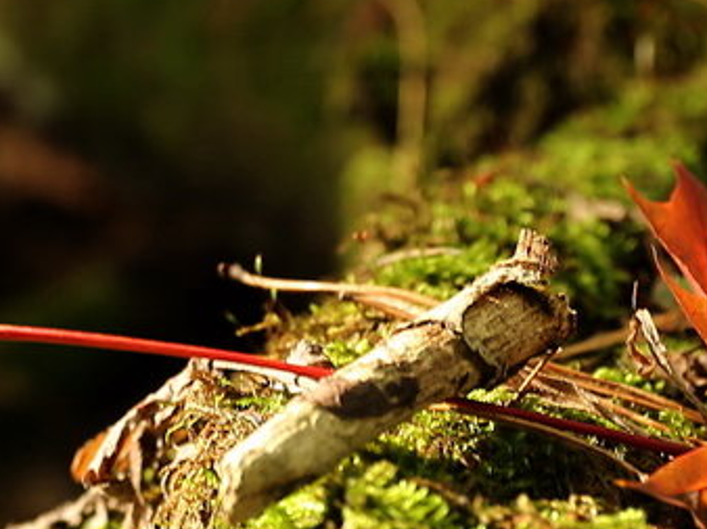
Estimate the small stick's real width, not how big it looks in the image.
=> ~1.0 centimetres
